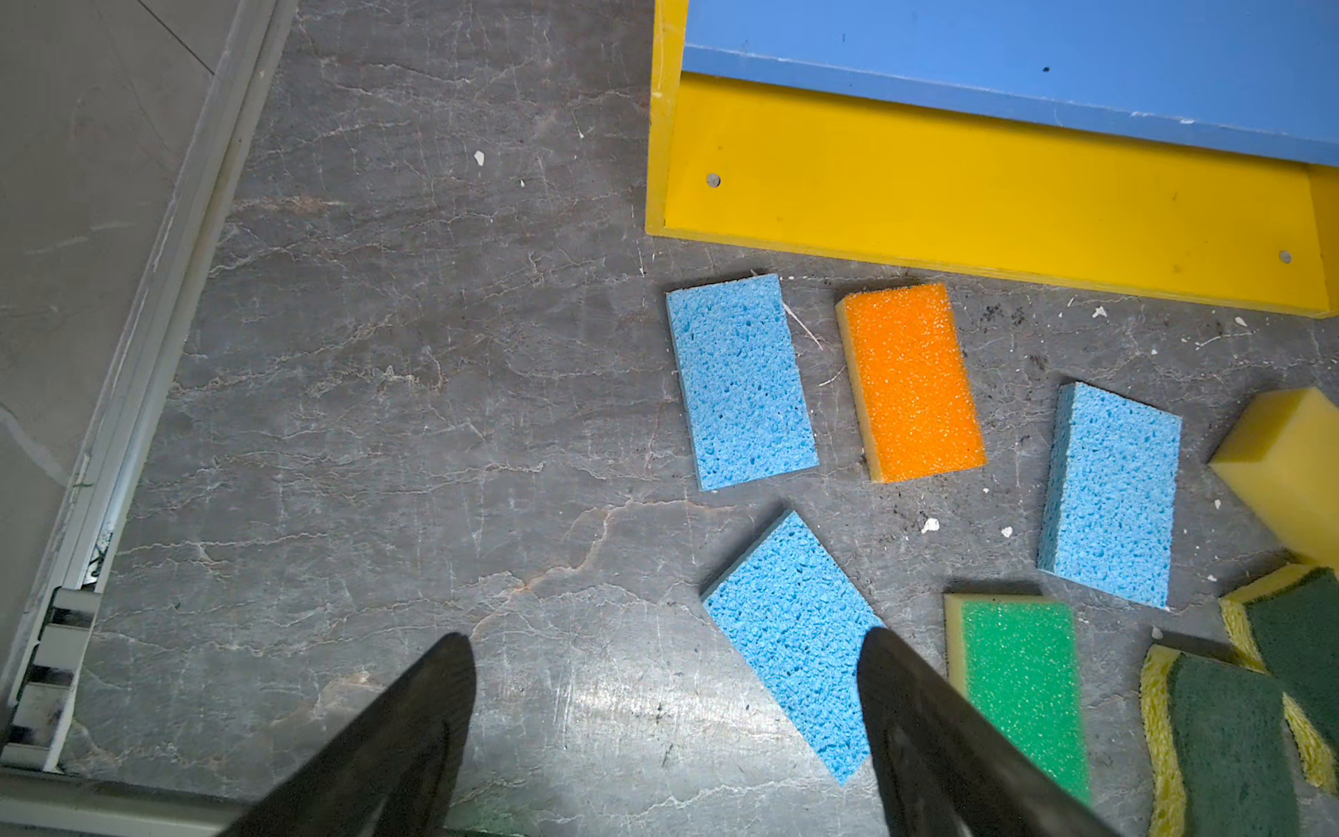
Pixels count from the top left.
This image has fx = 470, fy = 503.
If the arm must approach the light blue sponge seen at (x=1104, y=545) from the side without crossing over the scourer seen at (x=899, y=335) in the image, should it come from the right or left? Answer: right
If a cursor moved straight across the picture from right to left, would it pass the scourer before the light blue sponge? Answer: no
